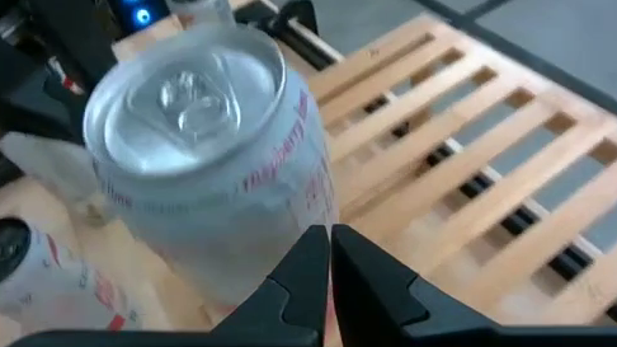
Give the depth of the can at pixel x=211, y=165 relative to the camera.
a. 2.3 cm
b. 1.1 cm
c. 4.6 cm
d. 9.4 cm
d.
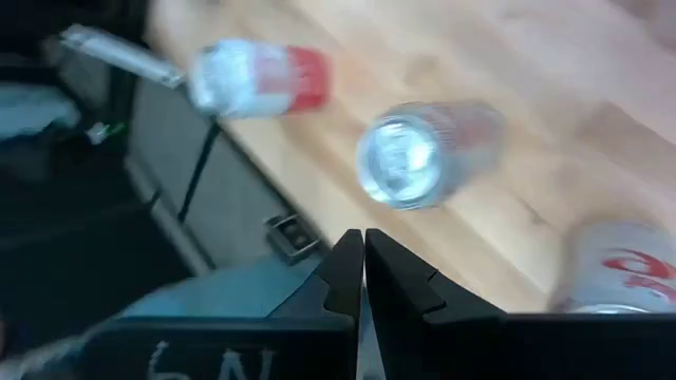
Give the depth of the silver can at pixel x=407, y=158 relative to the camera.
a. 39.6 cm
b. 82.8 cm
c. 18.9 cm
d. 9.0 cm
c.
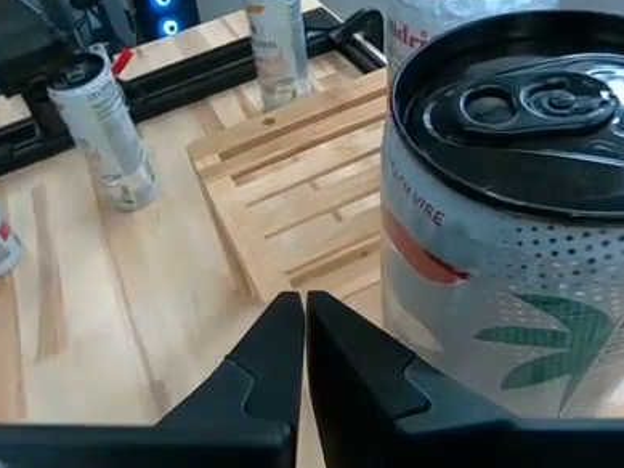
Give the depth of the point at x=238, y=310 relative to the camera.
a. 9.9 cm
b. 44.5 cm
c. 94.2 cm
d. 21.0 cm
b.
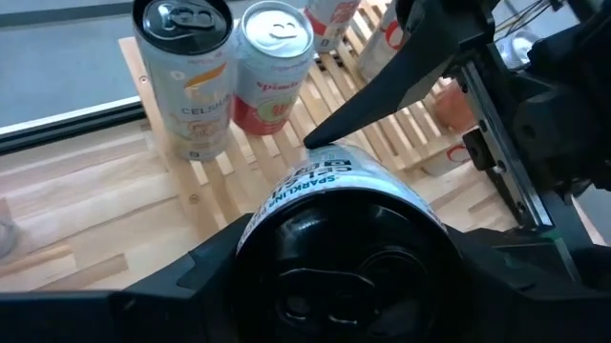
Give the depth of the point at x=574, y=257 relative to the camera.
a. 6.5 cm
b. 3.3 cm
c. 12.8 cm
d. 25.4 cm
c.
